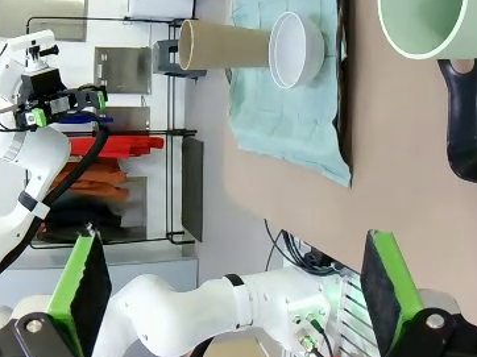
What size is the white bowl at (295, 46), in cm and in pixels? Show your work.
Actual size ≈ 10.4 cm
Edge pixels: (296, 13), (296, 86)
Apparent size = 86 - 13 = 73 px
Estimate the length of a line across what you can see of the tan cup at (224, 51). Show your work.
Actual size ≈ 7.4 cm
Edge pixels: (224, 25), (224, 67)
Apparent size = 67 - 25 = 42 px
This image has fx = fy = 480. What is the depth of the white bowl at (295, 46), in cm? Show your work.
Depth = focal length · actual size / apparent size = 480 · 10.4 / 73 = 68.4 cm
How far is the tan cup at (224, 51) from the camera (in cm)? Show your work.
Depth = focal length · actual size / apparent size = 480 · 7.4 / 42 = 84.6 cm
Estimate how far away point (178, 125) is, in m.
4.302
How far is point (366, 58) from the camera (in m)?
0.601
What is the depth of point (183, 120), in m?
4.323
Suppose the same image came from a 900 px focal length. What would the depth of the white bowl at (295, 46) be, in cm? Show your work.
Depth = focal length · actual size / apparent size = 900 · 10.4 / 73 = 128.2 cm
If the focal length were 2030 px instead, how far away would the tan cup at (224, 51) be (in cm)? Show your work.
Depth = focal length · actual size / apparent size = 2030 · 7.4 / 42 = 357.7 cm
